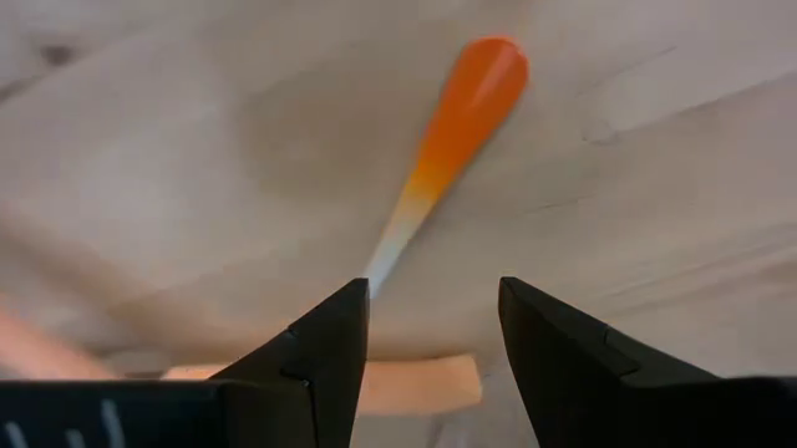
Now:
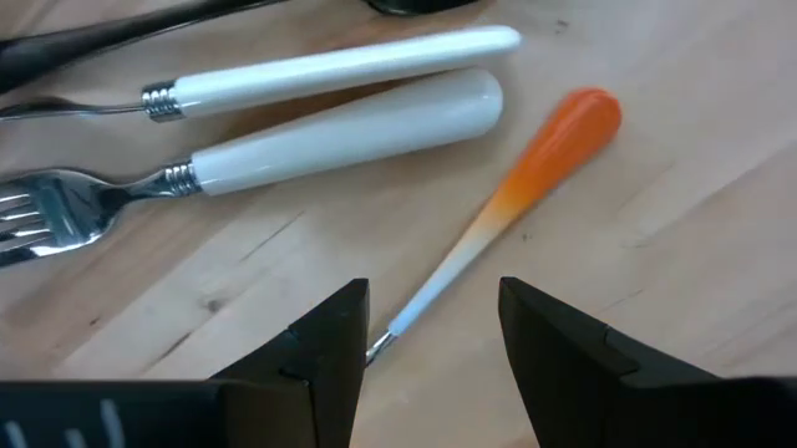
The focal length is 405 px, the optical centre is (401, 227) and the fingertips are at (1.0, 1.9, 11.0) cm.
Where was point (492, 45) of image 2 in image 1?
out of view
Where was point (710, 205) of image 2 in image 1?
[696, 116]
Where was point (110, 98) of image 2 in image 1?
out of view
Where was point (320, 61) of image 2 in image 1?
out of view
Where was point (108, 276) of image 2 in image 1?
out of view
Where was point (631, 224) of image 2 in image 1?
[596, 115]
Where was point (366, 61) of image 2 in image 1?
out of view
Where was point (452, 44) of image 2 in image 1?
out of view
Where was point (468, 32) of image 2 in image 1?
out of view
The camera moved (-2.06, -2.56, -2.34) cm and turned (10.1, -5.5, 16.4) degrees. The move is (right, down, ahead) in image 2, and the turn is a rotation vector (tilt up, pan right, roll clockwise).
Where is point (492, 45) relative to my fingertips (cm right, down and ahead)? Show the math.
Same point in image 1: out of view, so can't triangulate
Depth ~ 9.9 cm
Right of the camera = (x - centre x) * depth / focal length = (492 - 401) * 9.9 / 405 = 2.2 cm
Down from the camera = (y - centre y) * depth / focal length = (45 - 227) * 9.9 / 405 = -4.4 cm
Offset = (right, down, depth) - fingertips = (2.2, -4.4, 9.9) - (1.0, 1.9, 11.0) = (1.2, -6.3, -1.1) cm
Between the fingers? no
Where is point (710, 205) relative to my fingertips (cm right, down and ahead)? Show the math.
Same point in image 1: (696, 116)
Lens distortion: small
Without the rotation = (696, 116) rotated by (-10.1, 5.5, -16.4) degrees = (707, 99)
Parallax in y = 99 - 205 = -106 px
Pixels from centre = 99 - 227 = -128 px
Depth = (focal length * move down - pixels from centre * move ahead) / parallax = (405 * (-2.56) - (-128) * (-2.34)) / (-106) = (-1036.8 - 299.52) / (-106) = -1336.32 / (-106) = 12.6 cm
Right of the camera ~ 9.8 cm
Down from the camera ~ -0.7 cm
Offset = (right, down, depth) - fingertips = (9.8, -0.7, 12.6) - (1.0, 1.9, 11.0) = (8.8, -2.6, 1.6) cm
Between the fingers? no
